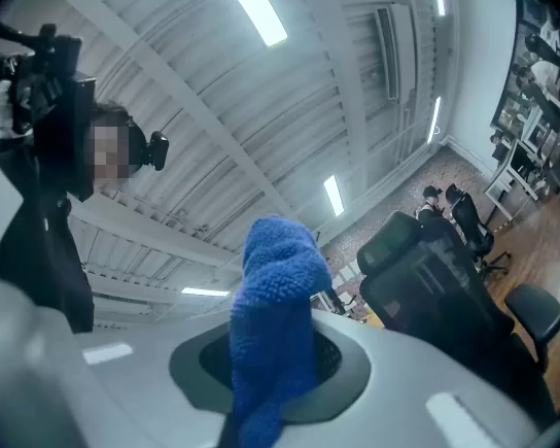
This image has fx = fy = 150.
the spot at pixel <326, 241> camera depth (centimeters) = 366.9
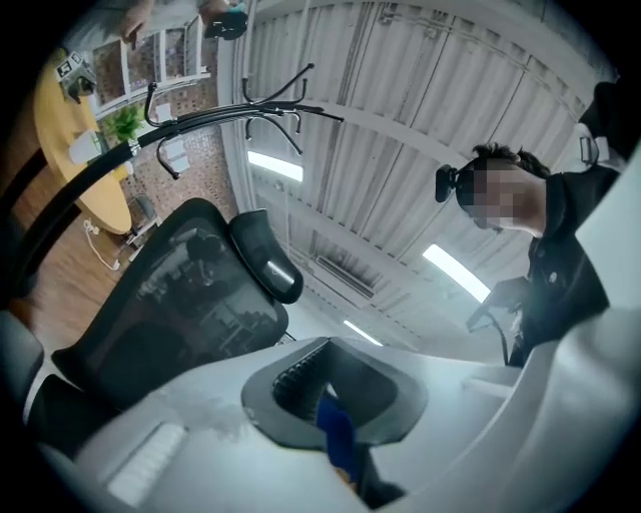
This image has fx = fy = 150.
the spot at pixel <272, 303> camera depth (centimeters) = 49.0
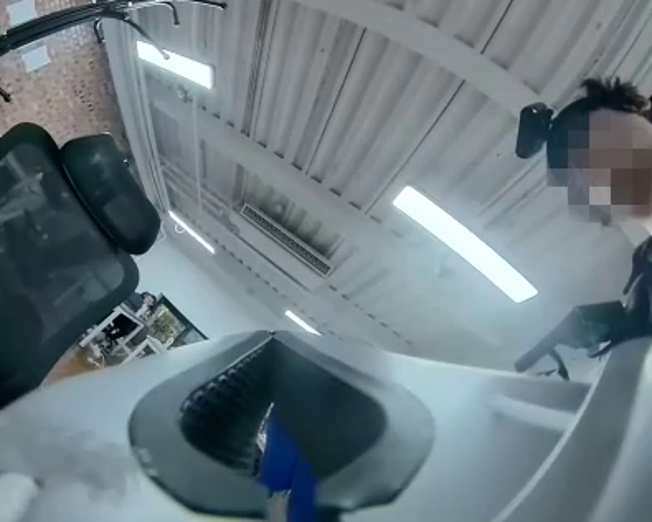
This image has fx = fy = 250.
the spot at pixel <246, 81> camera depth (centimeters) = 187.1
